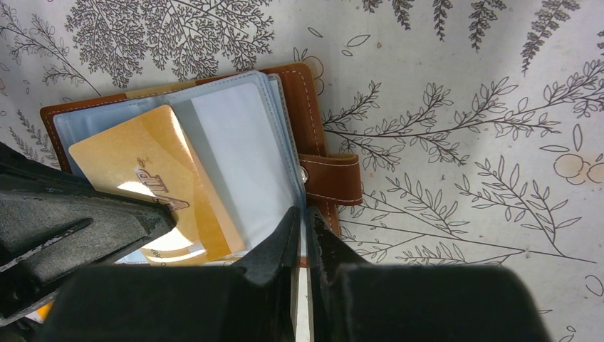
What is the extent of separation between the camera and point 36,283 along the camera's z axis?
0.492 feet

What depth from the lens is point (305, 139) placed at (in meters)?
0.137

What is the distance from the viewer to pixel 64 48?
0.170m

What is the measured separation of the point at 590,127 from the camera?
107 millimetres

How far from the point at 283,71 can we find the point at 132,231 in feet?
0.358

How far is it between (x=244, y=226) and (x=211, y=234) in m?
0.019

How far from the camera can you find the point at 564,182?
0.115 meters

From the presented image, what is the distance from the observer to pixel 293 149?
0.135 m

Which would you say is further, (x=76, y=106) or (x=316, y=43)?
(x=76, y=106)

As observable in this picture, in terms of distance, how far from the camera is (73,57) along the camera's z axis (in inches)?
6.72

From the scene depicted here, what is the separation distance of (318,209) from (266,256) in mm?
55

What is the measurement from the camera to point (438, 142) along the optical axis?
0.125 meters

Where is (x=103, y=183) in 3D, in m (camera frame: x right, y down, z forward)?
(-0.101, 0.005, 0.154)

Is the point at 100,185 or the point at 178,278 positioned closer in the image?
the point at 178,278

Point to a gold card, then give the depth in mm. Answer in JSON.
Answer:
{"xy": [160, 167], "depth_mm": 152}

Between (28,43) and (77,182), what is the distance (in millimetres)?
96

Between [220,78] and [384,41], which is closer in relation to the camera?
[384,41]

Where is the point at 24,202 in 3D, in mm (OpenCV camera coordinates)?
(-127, 13, 138)
